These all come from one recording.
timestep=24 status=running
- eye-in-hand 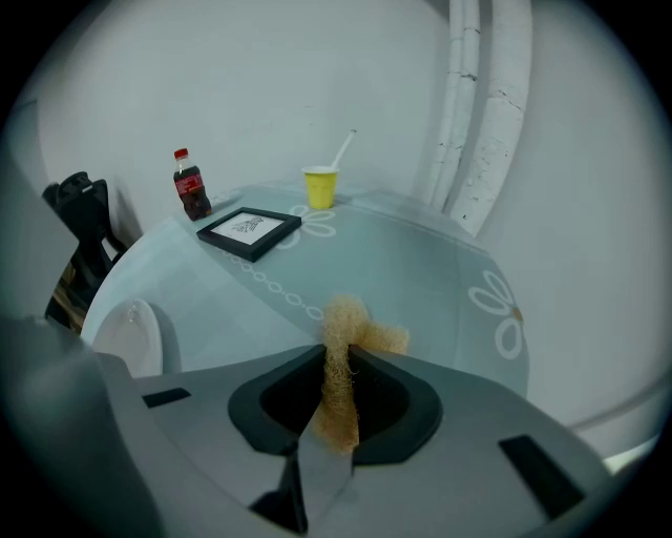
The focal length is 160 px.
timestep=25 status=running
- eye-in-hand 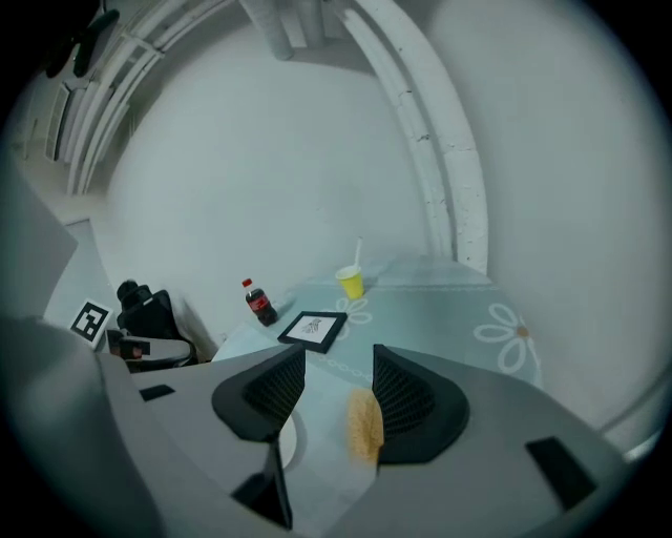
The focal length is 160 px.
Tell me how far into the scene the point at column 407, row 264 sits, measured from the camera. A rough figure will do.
About 0.51 meters.

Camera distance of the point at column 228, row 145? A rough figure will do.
Estimated at 0.69 meters.

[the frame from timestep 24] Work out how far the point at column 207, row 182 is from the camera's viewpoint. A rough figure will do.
0.64 meters from the camera.

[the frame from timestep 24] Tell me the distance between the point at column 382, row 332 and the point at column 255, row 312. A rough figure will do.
I'd say 0.12 meters.

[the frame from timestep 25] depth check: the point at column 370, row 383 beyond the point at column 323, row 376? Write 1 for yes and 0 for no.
0

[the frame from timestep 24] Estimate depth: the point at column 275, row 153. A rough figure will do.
Maybe 0.59 meters.

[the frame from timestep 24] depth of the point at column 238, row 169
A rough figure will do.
Its depth is about 0.62 meters.

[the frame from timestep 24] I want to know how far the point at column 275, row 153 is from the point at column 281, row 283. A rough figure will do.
About 0.71 meters.

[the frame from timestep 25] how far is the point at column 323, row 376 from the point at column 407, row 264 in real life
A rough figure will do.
I get 0.43 meters.

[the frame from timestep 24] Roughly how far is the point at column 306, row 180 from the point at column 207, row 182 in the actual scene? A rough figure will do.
Approximately 0.77 meters.

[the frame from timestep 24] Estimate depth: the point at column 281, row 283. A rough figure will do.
Roughly 0.17 meters from the viewpoint.

